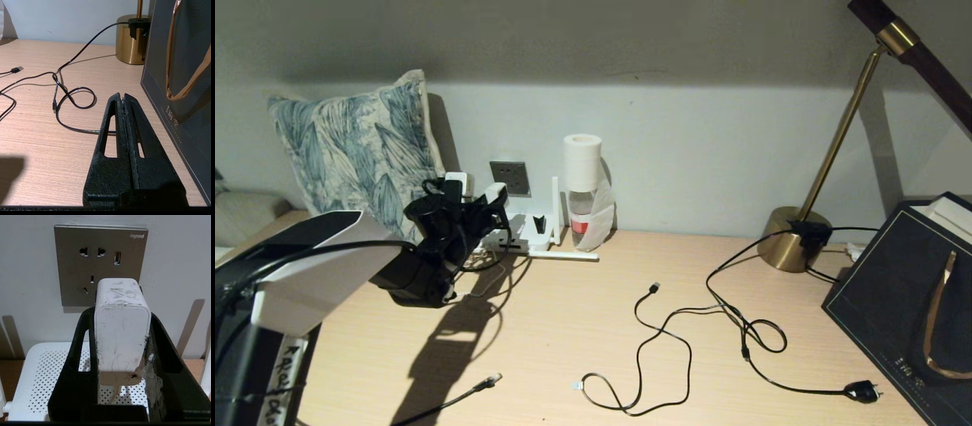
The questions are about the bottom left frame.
Tell me how far into the scene the router at (43, 372) sits, measured from the camera. I need it in inches. Tell me briefly.
10 inches from the camera.
How much distance separates the camera from the adapter at (121, 331)? I need it in inches. Tell me briefly.
About 4 inches.
Depth to the spot at (55, 239), please. I need it in inches. Tell me briefly.
Looks like 8 inches.
How far apart, point to point, are the adapter at (121, 331) and the router at (43, 372)? I need it in inches. Tell me briefly.
Straight line: 7 inches.
How far does the camera sit from the spot at (124, 316)? I need it in inches. Tell me briefly.
Maybe 4 inches.
When you look at this photo, can you tell me which of the two, the spot at (111, 347) or the spot at (164, 279), is positioned farther away from the camera that took it? Tell me briefly.
Looks like the spot at (164, 279).
distance camera the spot at (27, 245)
I need it in inches. Tell me briefly.
8 inches.
i need the depth for the spot at (77, 301)
I need it in inches. Tell me briefly.
About 10 inches from the camera.
